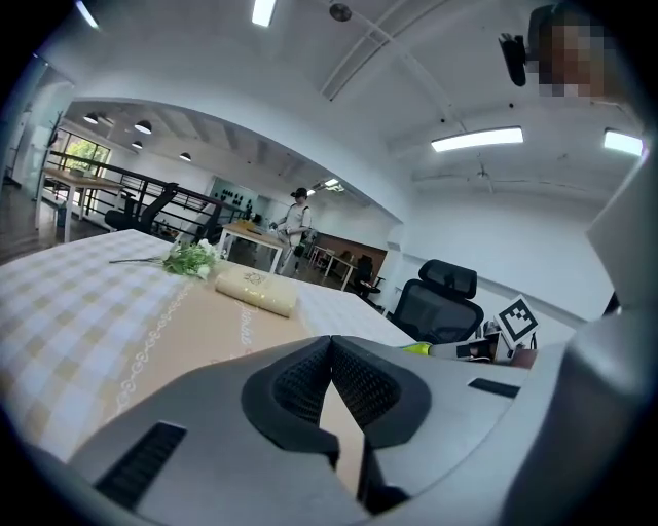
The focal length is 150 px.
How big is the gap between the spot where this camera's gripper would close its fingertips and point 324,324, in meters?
0.360

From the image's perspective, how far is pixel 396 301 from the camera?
306.7cm

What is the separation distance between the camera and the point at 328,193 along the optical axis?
19.166 feet

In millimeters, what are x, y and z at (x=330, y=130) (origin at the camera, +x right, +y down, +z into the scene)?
(37, -2279, 2250)

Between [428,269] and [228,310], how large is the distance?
1018 millimetres

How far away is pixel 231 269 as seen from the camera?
1.409ft

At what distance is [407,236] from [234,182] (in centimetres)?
504.7

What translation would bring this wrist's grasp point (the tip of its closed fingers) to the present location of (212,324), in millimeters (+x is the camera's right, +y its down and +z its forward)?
(-235, 71, 141)

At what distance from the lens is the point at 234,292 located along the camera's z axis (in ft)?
1.217

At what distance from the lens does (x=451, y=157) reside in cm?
211.5

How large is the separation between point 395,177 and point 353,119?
59.02 inches

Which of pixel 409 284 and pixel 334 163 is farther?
pixel 334 163

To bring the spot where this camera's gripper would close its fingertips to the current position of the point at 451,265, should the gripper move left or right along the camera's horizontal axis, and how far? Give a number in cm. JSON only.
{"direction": "right", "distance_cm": 73.0}

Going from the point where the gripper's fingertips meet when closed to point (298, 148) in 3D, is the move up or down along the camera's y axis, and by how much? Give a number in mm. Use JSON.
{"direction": "up", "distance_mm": 1854}

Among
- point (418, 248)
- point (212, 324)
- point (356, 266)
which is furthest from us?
point (356, 266)

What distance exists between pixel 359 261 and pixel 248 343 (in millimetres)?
3621

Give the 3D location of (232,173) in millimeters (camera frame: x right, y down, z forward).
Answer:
(-2870, -2650, 3877)

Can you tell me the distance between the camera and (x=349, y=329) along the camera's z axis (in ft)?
1.531

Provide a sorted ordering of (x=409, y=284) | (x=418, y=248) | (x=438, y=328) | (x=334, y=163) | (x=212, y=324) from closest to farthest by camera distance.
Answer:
(x=212, y=324), (x=438, y=328), (x=409, y=284), (x=334, y=163), (x=418, y=248)

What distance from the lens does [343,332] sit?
0.437 metres

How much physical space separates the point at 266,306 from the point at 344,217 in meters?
5.459

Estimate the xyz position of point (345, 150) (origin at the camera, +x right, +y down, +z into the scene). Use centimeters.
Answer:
(31.8, -201.0, 246.4)

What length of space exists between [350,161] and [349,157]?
79 millimetres

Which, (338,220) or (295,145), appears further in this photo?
(338,220)

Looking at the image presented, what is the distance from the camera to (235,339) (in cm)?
24.7

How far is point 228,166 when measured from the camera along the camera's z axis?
375.9cm

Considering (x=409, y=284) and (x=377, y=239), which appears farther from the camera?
(x=377, y=239)
